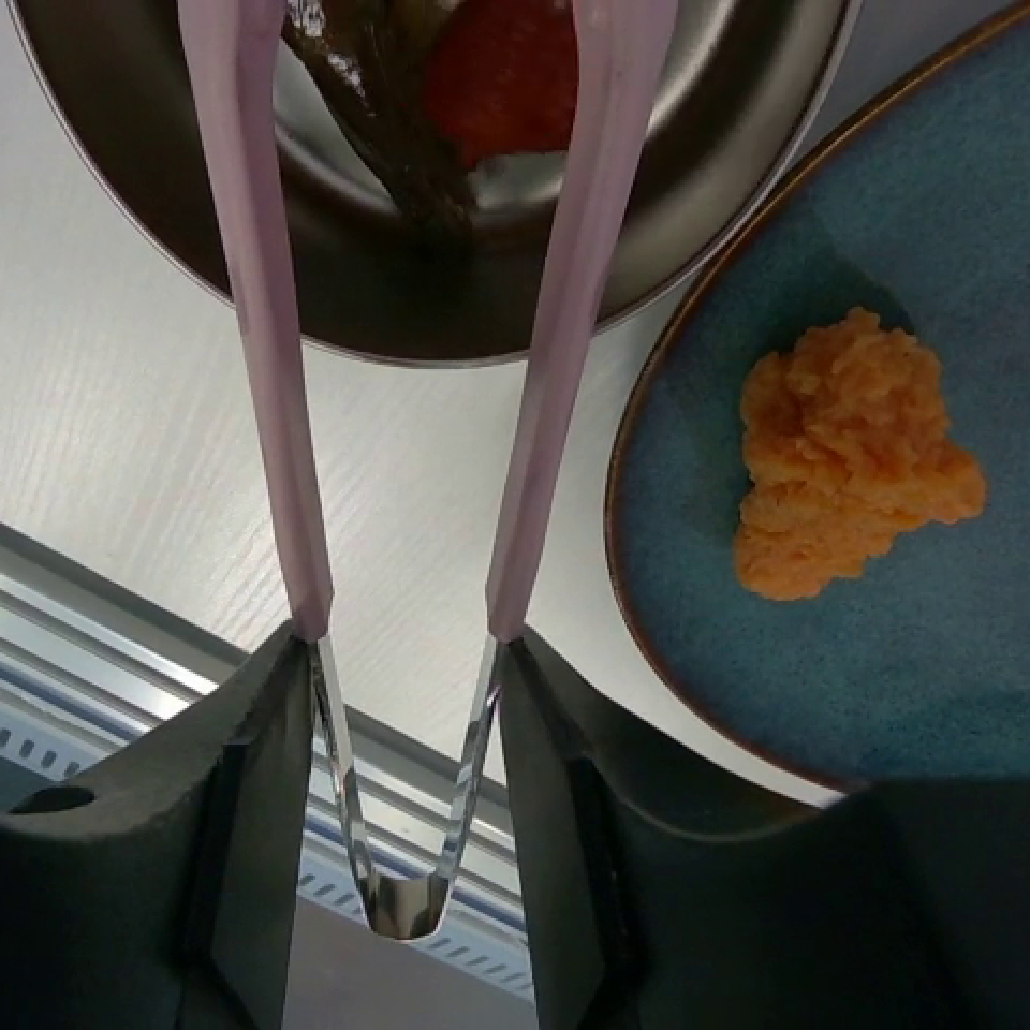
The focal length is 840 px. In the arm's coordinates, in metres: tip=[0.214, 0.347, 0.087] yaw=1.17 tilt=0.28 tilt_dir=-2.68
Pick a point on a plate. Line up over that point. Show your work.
Plate: pixel (1009, 239)
Going straight down, the gripper lands at: (475, 406)
Gap right in the picture ≈ 0.097 m
Gap up in the picture ≈ 0.053 m
Picture right, in the arm's axes = (cos(yaw), sin(yaw)) = (cos(1.17), sin(1.17)) = (0.390, 0.921)
Picture up, in the arm's axes = (-sin(yaw), cos(yaw)) = (-0.921, 0.390)
Move = gap right × picture right + gap up × picture up = 0.097 × (0.390, 0.921) + 0.053 × (-0.921, 0.390) = (-0.011, 0.110) m
New position = tip + move = (0.214, 0.347) + (-0.011, 0.110) = (0.203, 0.457) m
Length of the move = √((-0.011)² + 0.110²) = 0.111 m
Lined up before moving (within 0.02 m)? 0.111 ≥ 0.02, so no
